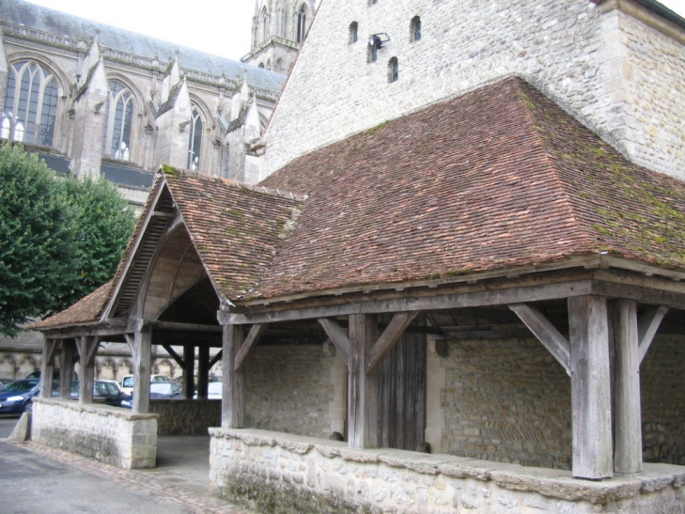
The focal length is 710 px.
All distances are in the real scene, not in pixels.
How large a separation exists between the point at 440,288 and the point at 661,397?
13.6ft

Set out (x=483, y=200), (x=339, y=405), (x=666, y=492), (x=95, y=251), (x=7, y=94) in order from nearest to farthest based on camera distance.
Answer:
(x=666, y=492)
(x=483, y=200)
(x=339, y=405)
(x=95, y=251)
(x=7, y=94)

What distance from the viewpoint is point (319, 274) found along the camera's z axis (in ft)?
25.9

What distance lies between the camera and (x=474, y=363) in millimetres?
8960

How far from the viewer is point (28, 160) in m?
21.7

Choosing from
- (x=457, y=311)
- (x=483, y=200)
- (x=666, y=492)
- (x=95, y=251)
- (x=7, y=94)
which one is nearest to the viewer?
(x=666, y=492)

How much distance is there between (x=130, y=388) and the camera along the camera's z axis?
25708mm

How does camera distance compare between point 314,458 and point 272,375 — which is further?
point 272,375

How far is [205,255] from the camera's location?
877cm

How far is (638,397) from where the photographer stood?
5772 mm

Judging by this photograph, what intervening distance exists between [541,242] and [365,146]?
6.96 meters

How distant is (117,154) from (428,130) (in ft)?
104

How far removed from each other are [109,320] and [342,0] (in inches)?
330

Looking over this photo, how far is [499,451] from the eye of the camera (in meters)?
8.44

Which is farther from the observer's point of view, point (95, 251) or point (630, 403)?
point (95, 251)

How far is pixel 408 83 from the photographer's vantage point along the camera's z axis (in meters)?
13.0

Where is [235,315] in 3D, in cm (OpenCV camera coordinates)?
(-136, 74, 896)

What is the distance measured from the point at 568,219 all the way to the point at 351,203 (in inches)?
165

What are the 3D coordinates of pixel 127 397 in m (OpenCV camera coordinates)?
(-6.03, 3.95, 19.79)

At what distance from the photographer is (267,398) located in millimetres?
12157

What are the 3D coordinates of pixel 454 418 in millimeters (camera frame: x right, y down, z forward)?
(1426, 2061, 8999)

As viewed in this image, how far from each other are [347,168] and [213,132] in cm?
3274

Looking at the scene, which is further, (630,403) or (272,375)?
(272,375)
